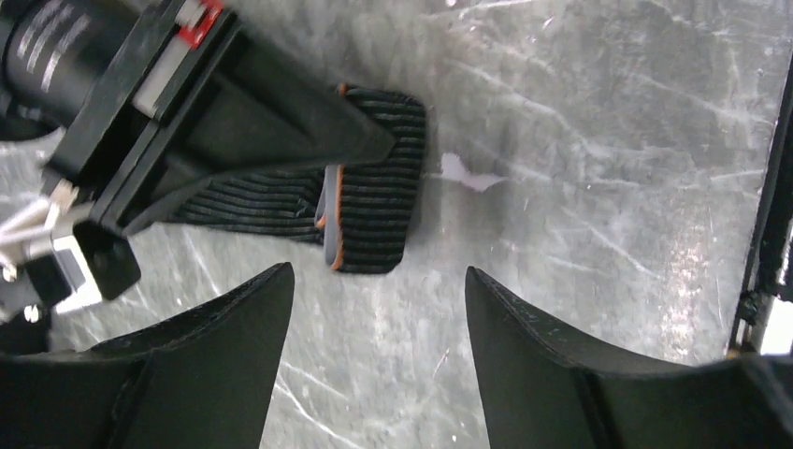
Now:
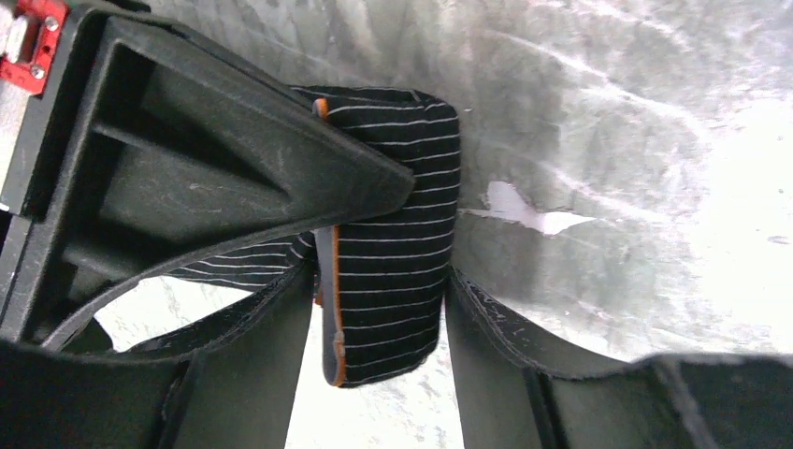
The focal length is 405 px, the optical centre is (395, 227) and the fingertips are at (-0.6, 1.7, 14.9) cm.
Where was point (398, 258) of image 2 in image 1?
[381, 190]
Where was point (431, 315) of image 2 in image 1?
[400, 233]
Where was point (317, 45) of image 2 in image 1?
[336, 61]
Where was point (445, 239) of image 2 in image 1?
[412, 184]
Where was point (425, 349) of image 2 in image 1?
[393, 257]
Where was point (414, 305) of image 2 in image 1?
[389, 223]
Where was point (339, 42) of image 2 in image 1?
[351, 61]
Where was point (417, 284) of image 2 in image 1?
[393, 209]
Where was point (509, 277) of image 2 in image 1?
[453, 222]
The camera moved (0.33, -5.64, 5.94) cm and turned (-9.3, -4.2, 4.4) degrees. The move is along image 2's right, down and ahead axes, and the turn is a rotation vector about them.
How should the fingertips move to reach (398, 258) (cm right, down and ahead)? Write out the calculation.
In image 1: (381, 190)
Lens distortion: small
With the camera's turn undone = (381, 190) rotated by (9.3, 4.2, -4.4) degrees = (405, 122)
Parallax in y = 122 − 258 = -136 px
Pixels from centre = 122 − 227 = -105 px
Depth = (focal length × move down − pixels from centre × move ahead) ÷ parallax = (405 × (-5.64) − (-105) × 5.94) ÷ (-136) = (-2284.2 − (-623.7)) ÷ (-136) = -1660.5 ÷ (-136) = 12.2 cm
Right of the camera = (x − centre x) × depth ÷ focal length = (398 − 395) × 12.2 ÷ 405 = 0.1 cm
Down from the camera = (y − centre y) × depth ÷ focal length = (258 − 227) × 12.2 ÷ 405 = 0.9 cm
From the fingertips = (right, down, depth) − fingertips = (0.1, 0.9, 12.2) − (-0.6, 1.7, 14.9) = (0.7, -0.8, -2.7) cm
Between the fingers? no
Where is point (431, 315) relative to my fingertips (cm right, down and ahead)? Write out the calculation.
In image 1: (400, 233)
Lens distortion: small
With the camera's turn undone = (400, 233) rotated by (9.3, 4.2, -4.4) degrees = (428, 165)
Parallax in y = 165 − 315 = -150 px
Pixels from centre = 165 − 227 = -62 px
Depth = (focal length × move down − pixels from centre × move ahead) ÷ parallax = (405 × (-5.64) − (-62) × 5.94) ÷ (-150) = (-2284.2 − (-368.28)) ÷ (-150) = -1915.92 ÷ (-150) = 12.8 cm
Right of the camera = (x − centre x) × depth ÷ focal length = (431 − 395) × 12.8 ÷ 405 = 1.1 cm
Down from the camera = (y − centre y) × depth ÷ focal length = (315 − 227) × 12.8 ÷ 405 = 2.8 cm
From the fingertips = (right, down, depth) − fingertips = (1.1, 2.8, 12.8) − (-0.6, 1.7, 14.9) = (1.7, 1.1, -2.1) cm
Between the fingers? maybe
